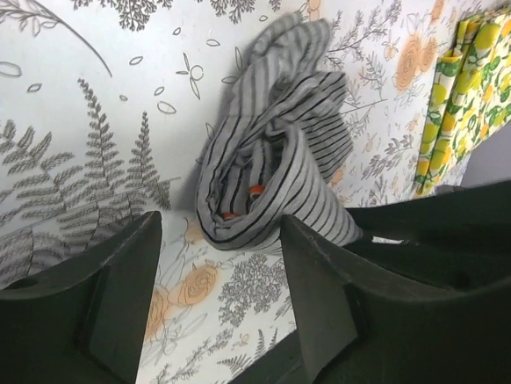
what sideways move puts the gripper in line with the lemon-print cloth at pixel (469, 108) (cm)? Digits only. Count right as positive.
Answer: 28
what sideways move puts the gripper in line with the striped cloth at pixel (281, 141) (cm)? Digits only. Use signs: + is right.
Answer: 3
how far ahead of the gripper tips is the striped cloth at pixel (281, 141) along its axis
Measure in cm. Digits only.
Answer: 4
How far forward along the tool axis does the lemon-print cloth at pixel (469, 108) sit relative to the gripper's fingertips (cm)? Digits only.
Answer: 23
